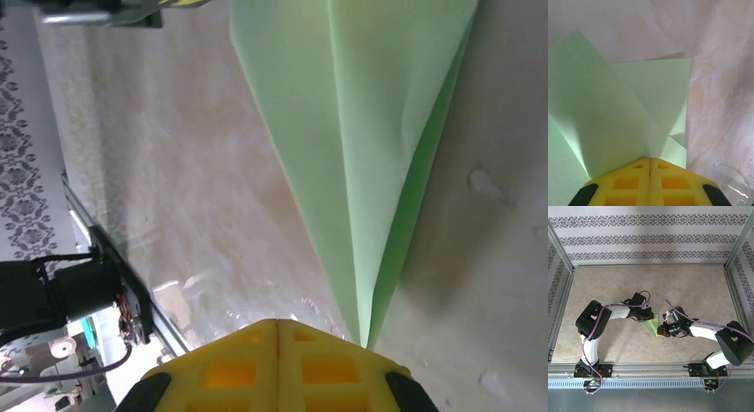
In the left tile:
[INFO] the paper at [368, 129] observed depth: 9.7 centimeters.
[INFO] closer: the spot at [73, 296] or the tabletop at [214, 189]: The tabletop at [214, 189].
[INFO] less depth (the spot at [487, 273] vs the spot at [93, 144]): The spot at [487, 273].
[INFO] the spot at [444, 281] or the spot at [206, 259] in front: The spot at [444, 281].
